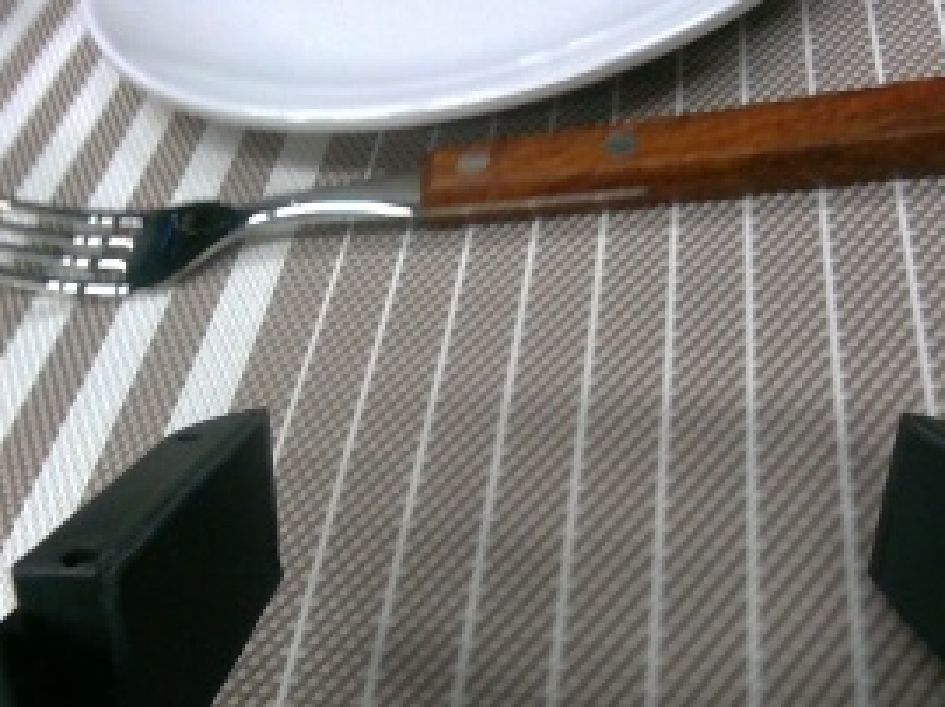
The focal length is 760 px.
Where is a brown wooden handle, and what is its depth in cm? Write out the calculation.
Position in the image: (901, 131)
Opposite edges: (702, 115), (712, 198)
Apparent size = √((712 − 702)² + (198 − 115)²) = 84 px
Actual size ≈ 1.5 cm
Depth = focal length × actual size ÷ apparent size = 760 × 1.5 ÷ 84 = 13.6 cm
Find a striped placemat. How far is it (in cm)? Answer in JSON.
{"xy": [579, 649], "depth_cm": 10.3}
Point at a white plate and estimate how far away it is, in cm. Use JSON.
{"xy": [295, 64], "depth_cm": 17.7}
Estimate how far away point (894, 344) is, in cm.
11.6
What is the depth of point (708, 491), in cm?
11.0
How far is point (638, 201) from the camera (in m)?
0.139
